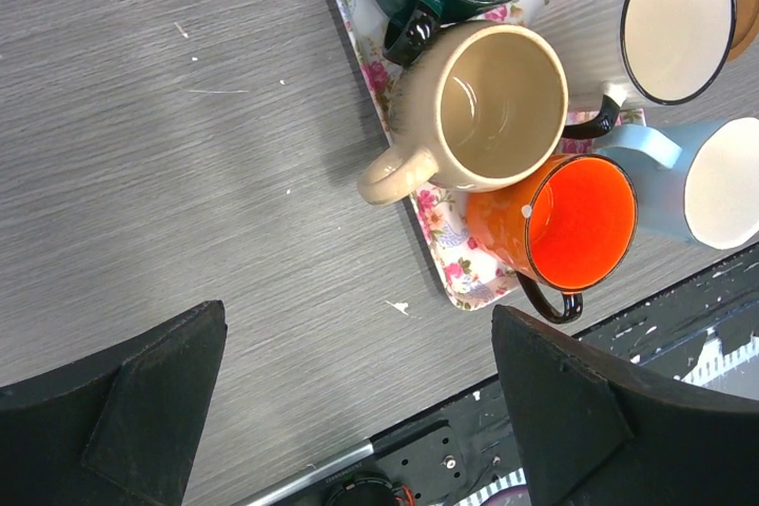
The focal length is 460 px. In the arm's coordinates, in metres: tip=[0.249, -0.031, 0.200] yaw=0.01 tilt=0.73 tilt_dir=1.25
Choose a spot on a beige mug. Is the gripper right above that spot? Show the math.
Beige mug: at (477, 105)
Going straight down, the gripper lands at: (288, 232)
Offset right in the picture ≈ 0.132 m
Offset up in the picture ≈ 0.089 m
Picture right, in the arm's axes = (cos(yaw), sin(yaw)) = (cos(0.01), sin(0.01)) = (1.000, 0.010)
Picture up, in the arm's axes = (-sin(yaw), cos(yaw)) = (-0.010, 1.000)
Move = offset right × picture right + offset up × picture up = 0.132 × (1.000, 0.010) + 0.089 × (-0.010, 1.000) = (0.131, 0.090) m
Target = tip + move = (0.249, -0.031) + (0.131, 0.090) = (0.380, 0.059) m
Distance to move = √(0.131² + 0.090²) = 0.159 m
Lined up (within 0.02 m)? 0.159 ≥ 0.02, so no
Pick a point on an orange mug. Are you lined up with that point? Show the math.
Orange mug: at (561, 224)
Going straight down, the gripper lands at: (288, 232)
Offset right in the picture ≈ 0.205 m
Offset up in the picture ≈ 0.003 m
Picture right, in the arm's axes = (cos(yaw), sin(yaw)) = (cos(0.01), sin(0.01)) = (1.000, 0.010)
Picture up, in the arm's axes = (-sin(yaw), cos(yaw)) = (-0.010, 1.000)
Move = offset right × picture right + offset up × picture up = 0.205 × (1.000, 0.010) + 0.003 × (-0.010, 1.000) = (0.205, 0.005) m
Target = tip + move = (0.249, -0.031) + (0.205, 0.005) = (0.454, -0.026) m
Distance to move = √(0.205² + 0.005²) = 0.205 m
Lined up (within 0.02 m)? 0.205 ≥ 0.02, so no
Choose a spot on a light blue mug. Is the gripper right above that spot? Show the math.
Light blue mug: at (708, 181)
Going straight down, the gripper lands at: (288, 232)
Offset right in the picture ≈ 0.247 m
Offset up in the picture ≈ 0.038 m
Picture right, in the arm's axes = (cos(yaw), sin(yaw)) = (cos(0.01), sin(0.01)) = (1.000, 0.010)
Picture up, in the arm's axes = (-sin(yaw), cos(yaw)) = (-0.010, 1.000)
Move = offset right × picture right + offset up × picture up = 0.247 × (1.000, 0.010) + 0.038 × (-0.010, 1.000) = (0.247, 0.040) m
Target = tip + move = (0.249, -0.031) + (0.247, 0.040) = (0.496, 0.009) m
Distance to move = √(0.247² + 0.040²) = 0.250 m
Lined up (within 0.02 m)? 0.250 ≥ 0.02, so no
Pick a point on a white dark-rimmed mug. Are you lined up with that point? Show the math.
White dark-rimmed mug: at (679, 47)
Going straight down, the gripper lands at: (288, 232)
Offset right in the picture ≈ 0.233 m
Offset up in the picture ≈ 0.120 m
Picture right, in the arm's axes = (cos(yaw), sin(yaw)) = (cos(0.01), sin(0.01)) = (1.000, 0.010)
Picture up, in the arm's axes = (-sin(yaw), cos(yaw)) = (-0.010, 1.000)
Move = offset right × picture right + offset up × picture up = 0.233 × (1.000, 0.010) + 0.120 × (-0.010, 1.000) = (0.232, 0.122) m
Target = tip + move = (0.249, -0.031) + (0.232, 0.122) = (0.481, 0.091) m
Distance to move = √(0.232² + 0.122²) = 0.262 m
Lined up (within 0.02 m)? 0.262 ≥ 0.02, so no
